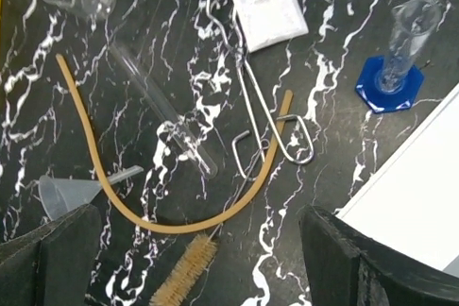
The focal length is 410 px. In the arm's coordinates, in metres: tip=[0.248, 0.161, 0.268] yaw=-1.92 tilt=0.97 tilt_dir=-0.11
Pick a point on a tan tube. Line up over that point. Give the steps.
Tan tube: pixel (172, 229)
Spot straight below the gripper: (294, 196)
Offset right in the picture ≈ -0.119 m
Offset up in the picture ≈ -0.034 m
Picture right, in the arm's axes = (cos(yaw), sin(yaw)) = (cos(-1.92), sin(-1.92)) = (-0.342, -0.940)
Picture up, in the arm's axes = (-sin(yaw), cos(yaw)) = (0.940, -0.342)
Move = offset right × picture right + offset up × picture up = -0.119 × (-0.342, -0.940) + (-0.034) × (0.940, -0.342) = (0.009, 0.123) m
Target = tip + move = (0.248, 0.161) + (0.009, 0.123) = (0.257, 0.284) m
Length of the move = √(0.009² + 0.123²) = 0.123 m
Lined up before moving (within 0.02 m)? 0.123 ≥ 0.02, so no
